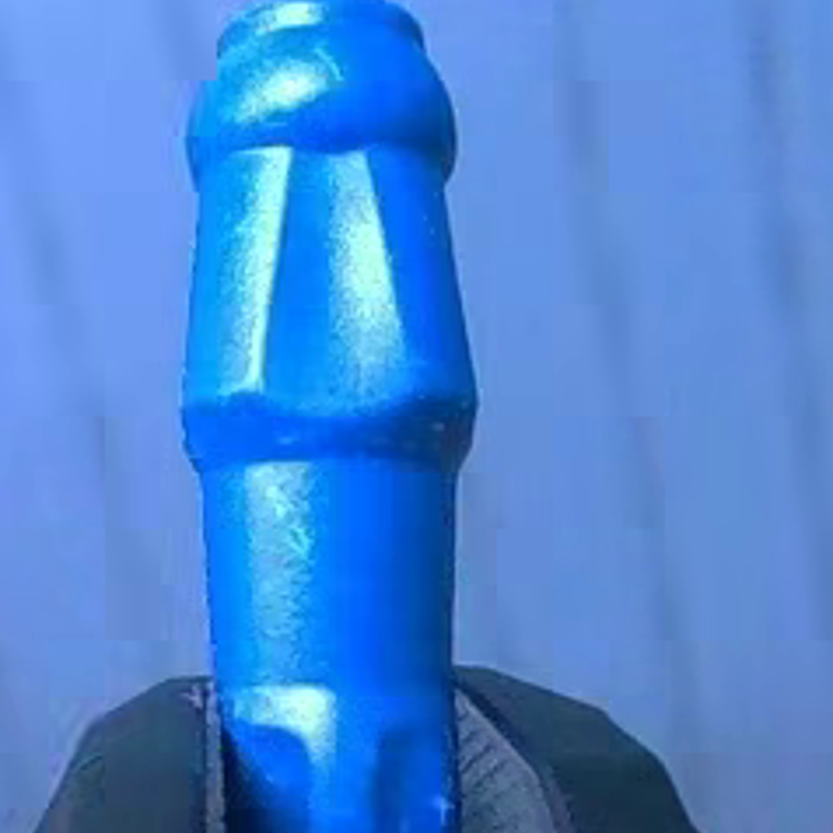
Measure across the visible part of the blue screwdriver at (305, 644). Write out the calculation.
True size ≈ 1.6 cm
Endpoints: (211, 644), (449, 644)
Size in pixels = 449 - 211 = 238 px
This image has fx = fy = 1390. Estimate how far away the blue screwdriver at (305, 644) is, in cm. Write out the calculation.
Depth = focal length * true size / size in pixels = 1390 * 1.6 / 238 = 9.3 cm
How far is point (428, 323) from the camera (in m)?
0.09
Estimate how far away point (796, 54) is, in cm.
19.3
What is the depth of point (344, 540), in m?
0.09
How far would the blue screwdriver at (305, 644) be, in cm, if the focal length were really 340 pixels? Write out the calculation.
Depth = focal length * true size / size in pixels = 340 * 1.6 / 238 = 2.3 cm
